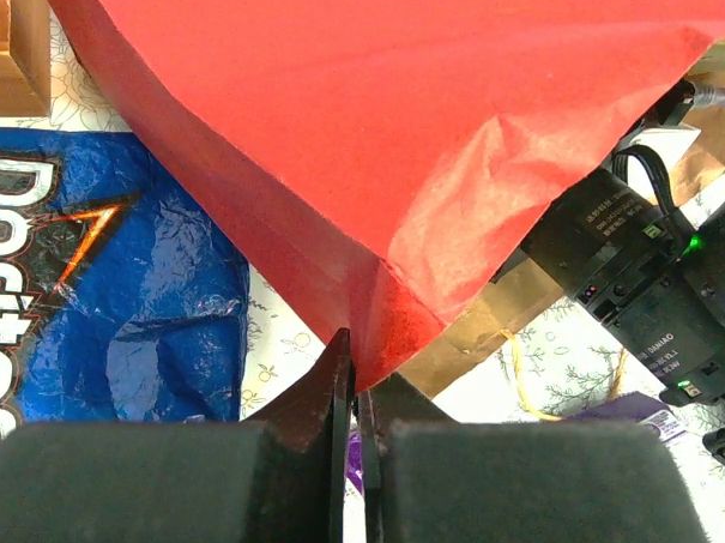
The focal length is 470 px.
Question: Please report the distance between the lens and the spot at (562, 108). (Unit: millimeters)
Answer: 97mm

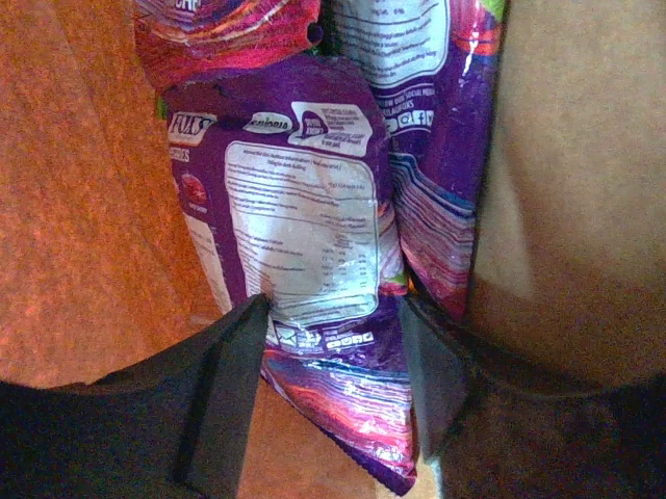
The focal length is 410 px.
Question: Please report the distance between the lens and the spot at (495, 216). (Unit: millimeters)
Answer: 101mm

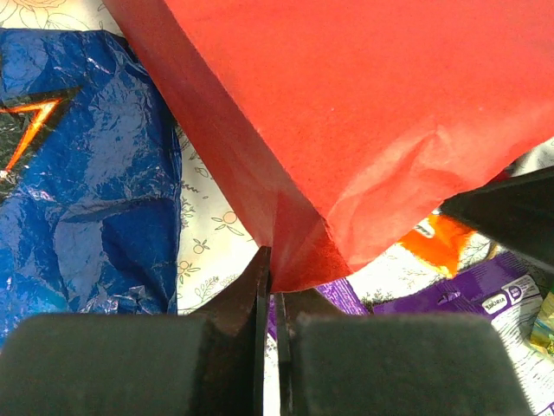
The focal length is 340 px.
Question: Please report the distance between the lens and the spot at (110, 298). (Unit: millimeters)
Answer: 170mm

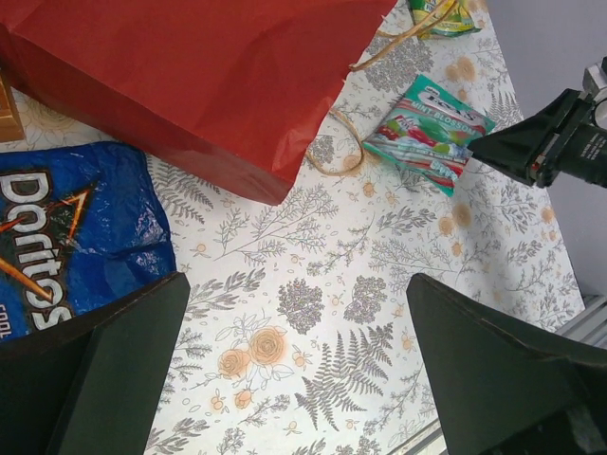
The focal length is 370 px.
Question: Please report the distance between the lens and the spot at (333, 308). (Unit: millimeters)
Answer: 442mm

